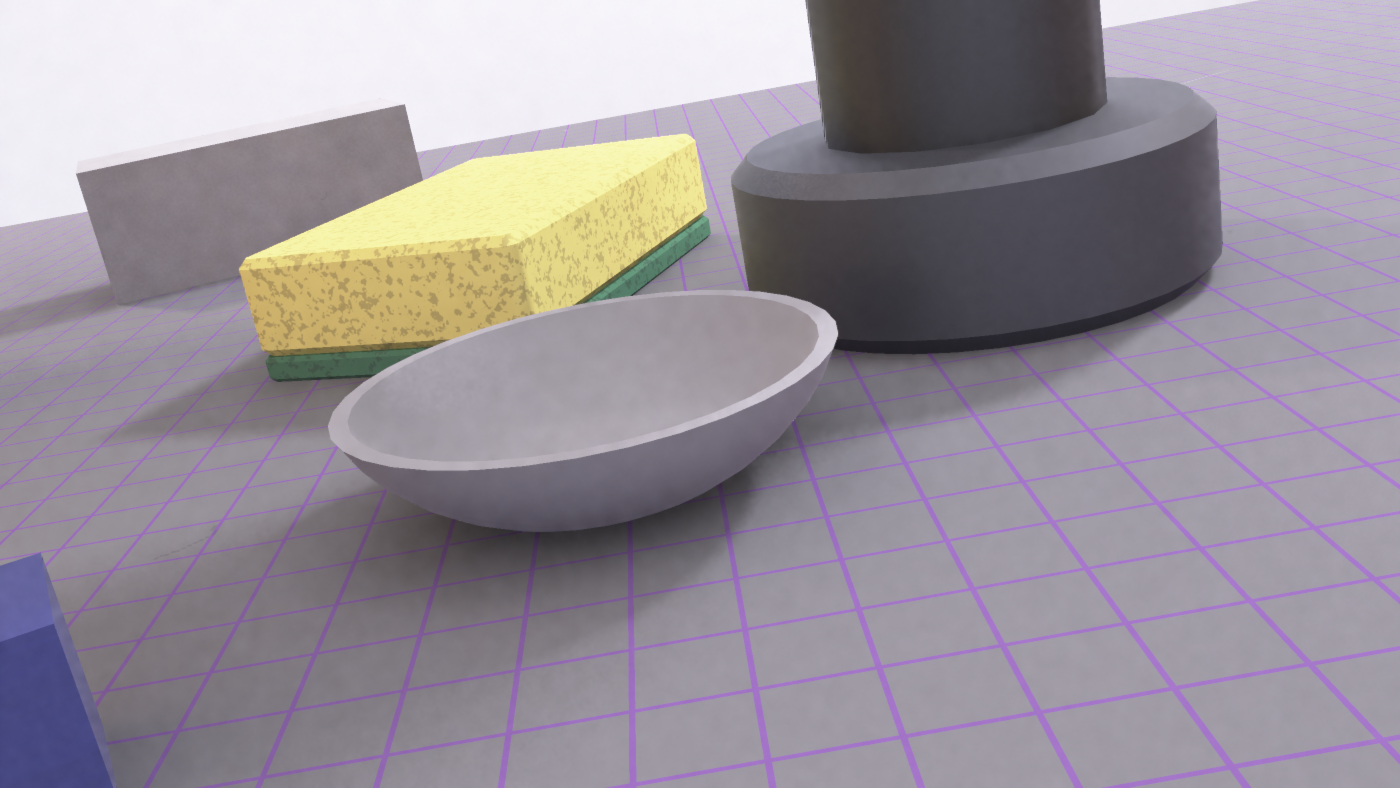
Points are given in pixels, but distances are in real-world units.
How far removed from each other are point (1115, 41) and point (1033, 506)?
0.494 meters

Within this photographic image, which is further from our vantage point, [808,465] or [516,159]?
[516,159]

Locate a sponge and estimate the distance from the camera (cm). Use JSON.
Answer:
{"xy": [474, 254], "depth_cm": 28.6}

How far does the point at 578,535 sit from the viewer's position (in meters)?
0.206

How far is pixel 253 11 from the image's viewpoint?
3009 millimetres

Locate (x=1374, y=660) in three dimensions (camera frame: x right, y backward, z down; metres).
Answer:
(0.069, -0.141, 0.027)

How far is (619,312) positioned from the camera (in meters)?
0.253

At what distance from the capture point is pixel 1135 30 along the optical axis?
65.2 cm

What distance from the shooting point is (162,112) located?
10.008 ft

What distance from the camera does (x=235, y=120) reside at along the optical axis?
3.074 m

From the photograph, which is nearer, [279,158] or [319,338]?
[319,338]

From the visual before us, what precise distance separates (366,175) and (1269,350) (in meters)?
0.316

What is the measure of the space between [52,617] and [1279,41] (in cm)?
52.2

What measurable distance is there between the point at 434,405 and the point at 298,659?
0.211 ft

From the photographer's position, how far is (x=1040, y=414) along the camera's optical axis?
220 millimetres

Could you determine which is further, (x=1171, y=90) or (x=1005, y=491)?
(x=1171, y=90)

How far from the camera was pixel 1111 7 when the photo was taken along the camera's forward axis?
3227 millimetres

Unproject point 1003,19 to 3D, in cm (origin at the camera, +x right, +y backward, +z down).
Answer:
(5.5, -25.1, -6.8)
